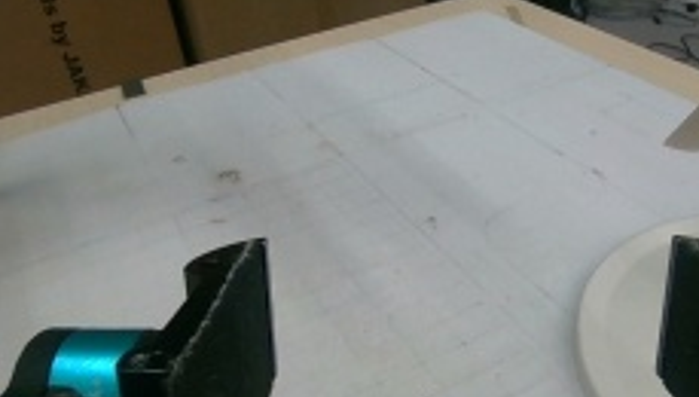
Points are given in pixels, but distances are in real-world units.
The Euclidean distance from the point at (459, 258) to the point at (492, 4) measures 20 in.
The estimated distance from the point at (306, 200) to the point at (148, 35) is 66 in.
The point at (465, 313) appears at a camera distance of 13 in.
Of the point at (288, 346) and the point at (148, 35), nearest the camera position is the point at (288, 346).
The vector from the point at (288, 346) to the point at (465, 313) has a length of 4 in.
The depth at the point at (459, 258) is 15 in.
